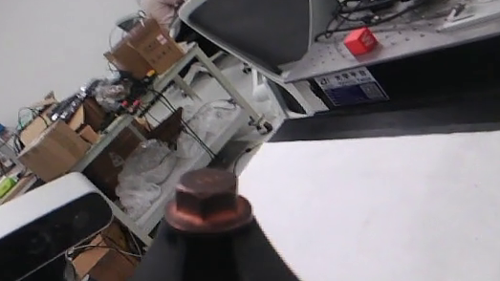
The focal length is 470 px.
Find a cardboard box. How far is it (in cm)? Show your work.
Location: (54, 153)
Opposite edges: (34, 172), (74, 132)
Apparent size = √((74 - 34)² + (172 - 132)²) = 57 px
Physical size ≈ 30.6 cm
Depth = focal length · physical size / apparent size = 470 · 30.6 / 57 = 252.3 cm
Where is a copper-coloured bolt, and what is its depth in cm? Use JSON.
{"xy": [207, 205], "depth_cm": 10.2}
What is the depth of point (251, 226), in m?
0.10
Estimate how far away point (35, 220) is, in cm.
18.9
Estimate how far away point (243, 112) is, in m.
3.19
